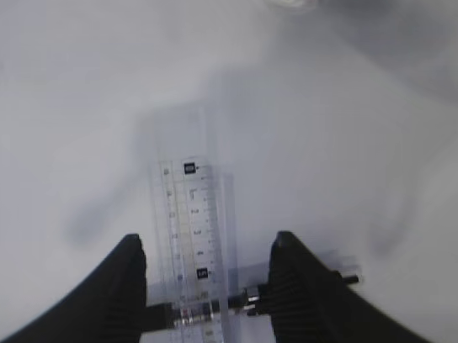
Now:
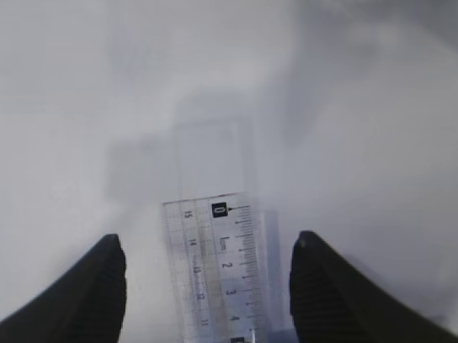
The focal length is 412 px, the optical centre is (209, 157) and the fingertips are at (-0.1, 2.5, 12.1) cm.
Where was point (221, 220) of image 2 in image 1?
[190, 176]
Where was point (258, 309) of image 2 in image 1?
[217, 246]
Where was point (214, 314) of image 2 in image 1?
[184, 250]
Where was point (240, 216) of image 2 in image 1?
[204, 173]
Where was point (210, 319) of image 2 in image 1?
[181, 253]
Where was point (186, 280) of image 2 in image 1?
[164, 223]
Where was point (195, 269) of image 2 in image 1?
[171, 214]
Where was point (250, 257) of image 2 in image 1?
[211, 205]
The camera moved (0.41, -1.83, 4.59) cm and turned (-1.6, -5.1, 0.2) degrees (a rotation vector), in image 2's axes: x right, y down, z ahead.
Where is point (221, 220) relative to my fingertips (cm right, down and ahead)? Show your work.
In image 1: (190, 176)
Lens distortion: small
Without the rotation = (190, 176) rotated by (1.6, 5.1, -0.2) degrees = (227, 164)
Disparity in y = 164 - 220 = -56 px
Pixels from centre = 164 - 157 = 7 px
Depth = (focal length · move down - pixels from centre · move ahead) / disparity = (412 · (-1.83) - 7 · 4.59) / (-56) = (-753.96 - 32.13) / (-56) = -786.09 / (-56) = 14.0 cm
Right of the camera = (x - centre x) · depth / focal length = (221 - 209) · 14.0 / 412 = 0.4 cm
Down from the camera = (y - centre y) · depth / focal length = (220 - 157) · 14.0 / 412 = 2.1 cm
From the fingertips = (right, down, depth) - fingertips = (0.4, 2.1, 14.0) - (-0.1, 2.5, 12.1) = (0.5, -0.4, 1.9) cm
Would closing now pinch that exact spot? no
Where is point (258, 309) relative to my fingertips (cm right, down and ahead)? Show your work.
In image 1: (217, 246)
Lens distortion: small
Without the rotation = (217, 246) rotated by (1.6, 5.1, -0.2) degrees = (254, 234)
Disparity in y = 234 - 309 = -75 px
Pixels from centre = 234 - 157 = 77 px
Depth = (focal length · move down - pixels from centre · move ahead) / disparity = (412 · (-1.83) - 77 · 4.59) / (-75) = (-753.96 - 353.43) / (-75) = -1107.39 / (-75) = 14.8 cm
Right of the camera = (x - centre x) · depth / focal length = (258 - 209) · 14.8 / 412 = 1.8 cm
Down from the camera = (y - centre y) · depth / focal length = (309 - 157) · 14.8 / 412 = 5.5 cm
From the fingertips = (right, down, depth) - fingertips = (1.8, 5.5, 14.8) - (-0.1, 2.5, 12.1) = (1.9, 3.0, 2.7) cm
Would closing now pinch that exact spot? no
